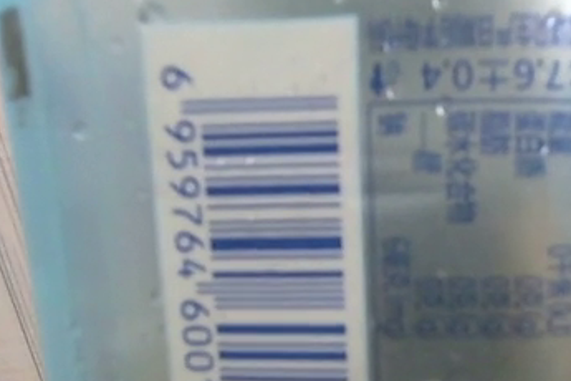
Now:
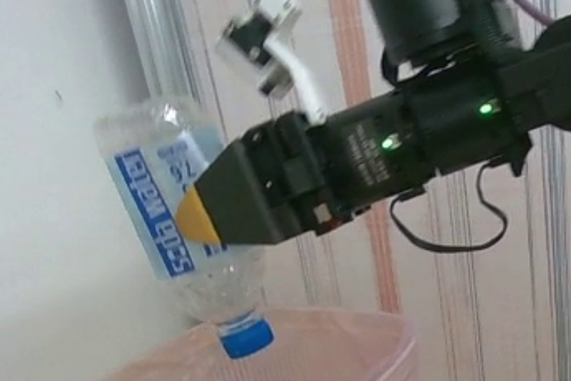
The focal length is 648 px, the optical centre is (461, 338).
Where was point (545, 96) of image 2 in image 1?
moved
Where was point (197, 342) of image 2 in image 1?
out of view
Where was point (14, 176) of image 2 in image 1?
out of view
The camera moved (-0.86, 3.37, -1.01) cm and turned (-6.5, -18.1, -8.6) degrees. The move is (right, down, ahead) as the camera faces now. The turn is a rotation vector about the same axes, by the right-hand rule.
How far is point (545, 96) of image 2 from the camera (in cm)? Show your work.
Same point in image 1: it moved, so can't triangulate
Depth ~ 33.1 cm
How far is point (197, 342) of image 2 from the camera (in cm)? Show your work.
Same point in image 1: out of view, so can't triangulate
Depth ~ 63.2 cm
